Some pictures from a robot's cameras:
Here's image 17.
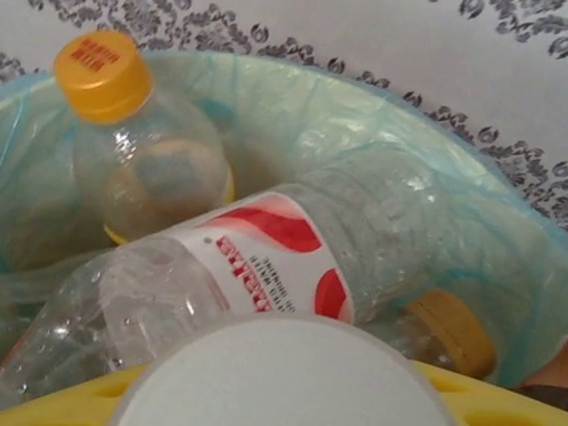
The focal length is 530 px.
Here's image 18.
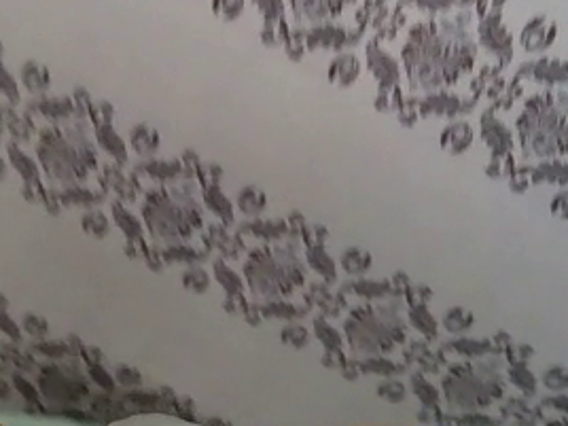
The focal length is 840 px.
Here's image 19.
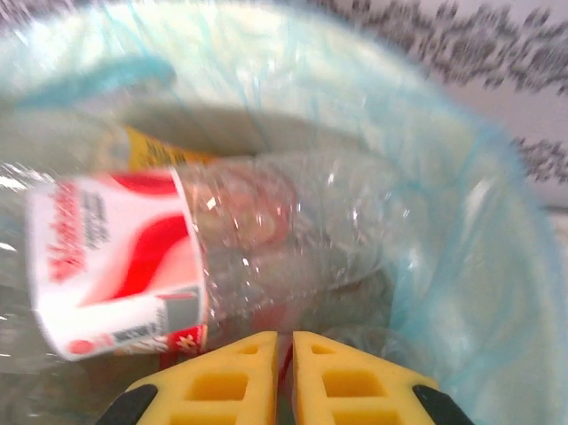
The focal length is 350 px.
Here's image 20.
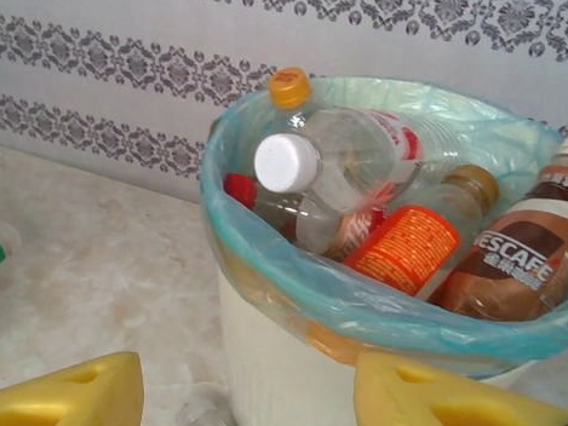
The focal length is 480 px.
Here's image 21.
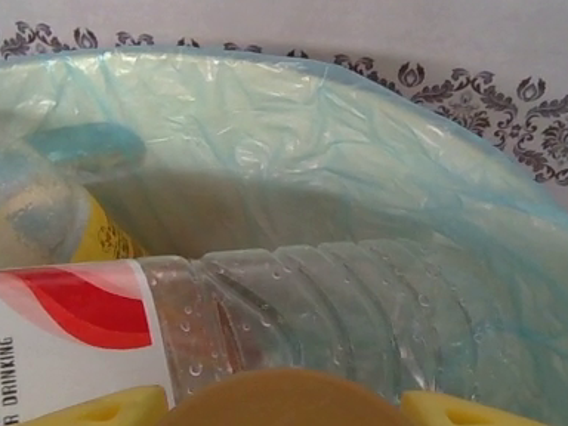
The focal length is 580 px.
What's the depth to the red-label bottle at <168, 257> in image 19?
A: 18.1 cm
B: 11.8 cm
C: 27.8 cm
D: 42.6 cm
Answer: B
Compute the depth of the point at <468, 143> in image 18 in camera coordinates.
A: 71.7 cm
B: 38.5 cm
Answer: B
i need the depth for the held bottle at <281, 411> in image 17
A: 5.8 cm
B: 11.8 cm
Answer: A
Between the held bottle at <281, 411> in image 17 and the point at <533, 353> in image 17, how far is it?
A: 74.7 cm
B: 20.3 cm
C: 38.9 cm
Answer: B
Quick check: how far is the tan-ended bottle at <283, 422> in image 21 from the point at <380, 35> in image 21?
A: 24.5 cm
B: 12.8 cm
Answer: A
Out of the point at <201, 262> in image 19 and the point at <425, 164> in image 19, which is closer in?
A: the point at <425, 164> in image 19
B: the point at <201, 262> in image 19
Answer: B
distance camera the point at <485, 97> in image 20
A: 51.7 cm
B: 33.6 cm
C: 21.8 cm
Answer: A
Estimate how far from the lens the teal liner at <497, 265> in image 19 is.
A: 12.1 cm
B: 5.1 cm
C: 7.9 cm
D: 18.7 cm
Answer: A
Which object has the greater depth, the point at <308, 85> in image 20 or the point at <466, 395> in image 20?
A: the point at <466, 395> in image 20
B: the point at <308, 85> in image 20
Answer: B
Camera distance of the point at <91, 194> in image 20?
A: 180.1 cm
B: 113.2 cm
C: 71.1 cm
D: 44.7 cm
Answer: C
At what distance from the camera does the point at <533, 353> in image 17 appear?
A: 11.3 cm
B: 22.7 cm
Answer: B
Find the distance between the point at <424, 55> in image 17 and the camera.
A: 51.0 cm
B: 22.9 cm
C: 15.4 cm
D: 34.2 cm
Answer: D
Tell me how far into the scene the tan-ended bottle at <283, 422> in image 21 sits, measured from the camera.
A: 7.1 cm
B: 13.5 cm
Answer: A
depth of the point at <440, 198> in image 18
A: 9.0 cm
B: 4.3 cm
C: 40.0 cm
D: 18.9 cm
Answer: C
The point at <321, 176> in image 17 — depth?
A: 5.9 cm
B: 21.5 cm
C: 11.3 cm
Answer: B
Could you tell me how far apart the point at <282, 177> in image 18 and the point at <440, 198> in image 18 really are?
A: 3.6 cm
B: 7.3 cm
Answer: B
